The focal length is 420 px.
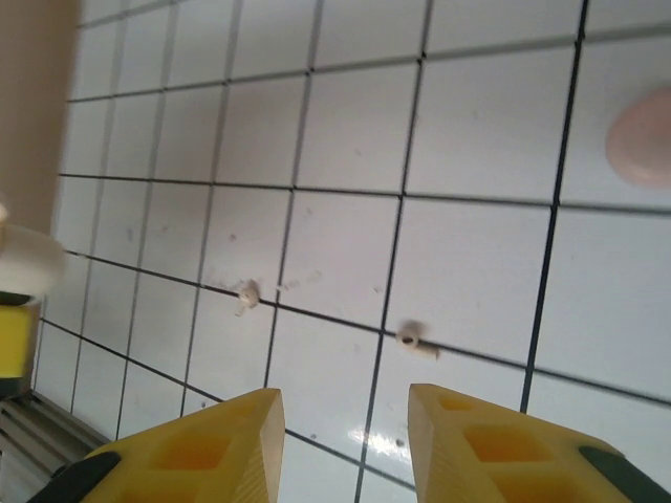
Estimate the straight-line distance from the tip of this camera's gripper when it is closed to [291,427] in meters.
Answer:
0.270

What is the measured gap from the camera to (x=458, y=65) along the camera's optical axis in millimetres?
284

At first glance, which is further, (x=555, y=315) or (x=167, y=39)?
(x=167, y=39)

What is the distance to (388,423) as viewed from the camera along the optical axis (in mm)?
295

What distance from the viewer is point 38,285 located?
0.170m

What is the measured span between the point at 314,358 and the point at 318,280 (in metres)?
0.063

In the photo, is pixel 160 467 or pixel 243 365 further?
pixel 243 365

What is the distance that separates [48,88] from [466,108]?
24.13 inches

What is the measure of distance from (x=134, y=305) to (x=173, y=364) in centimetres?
8.9

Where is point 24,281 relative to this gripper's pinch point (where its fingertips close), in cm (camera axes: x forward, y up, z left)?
(7.2, 2.4, 12.7)

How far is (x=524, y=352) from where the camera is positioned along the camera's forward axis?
0.827 feet

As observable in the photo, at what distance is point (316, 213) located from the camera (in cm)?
33.8

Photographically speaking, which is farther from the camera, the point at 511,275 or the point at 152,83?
the point at 152,83

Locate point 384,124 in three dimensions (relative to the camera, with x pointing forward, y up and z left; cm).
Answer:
(31.1, 9.9, -3.7)

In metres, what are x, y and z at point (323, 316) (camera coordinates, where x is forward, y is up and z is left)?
(0.331, -0.049, 0.009)

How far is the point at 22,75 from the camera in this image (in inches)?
22.51

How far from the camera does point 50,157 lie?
1.913 ft

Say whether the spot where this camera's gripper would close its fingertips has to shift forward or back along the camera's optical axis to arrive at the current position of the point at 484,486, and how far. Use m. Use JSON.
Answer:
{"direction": "back", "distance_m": 0.039}

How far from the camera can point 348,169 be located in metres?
0.325

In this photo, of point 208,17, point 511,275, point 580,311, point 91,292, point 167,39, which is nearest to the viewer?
point 580,311

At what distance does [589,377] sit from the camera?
0.766ft

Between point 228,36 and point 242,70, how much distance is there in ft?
0.153

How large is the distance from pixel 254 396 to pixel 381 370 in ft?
0.750

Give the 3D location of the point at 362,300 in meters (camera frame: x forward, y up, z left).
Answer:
(0.312, -0.033, -0.020)

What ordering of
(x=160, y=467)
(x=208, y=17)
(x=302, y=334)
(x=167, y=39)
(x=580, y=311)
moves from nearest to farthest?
(x=160, y=467), (x=580, y=311), (x=302, y=334), (x=208, y=17), (x=167, y=39)

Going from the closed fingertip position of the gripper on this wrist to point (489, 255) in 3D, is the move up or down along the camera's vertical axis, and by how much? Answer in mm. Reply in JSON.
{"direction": "up", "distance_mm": 35}

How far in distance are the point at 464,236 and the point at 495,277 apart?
33 millimetres
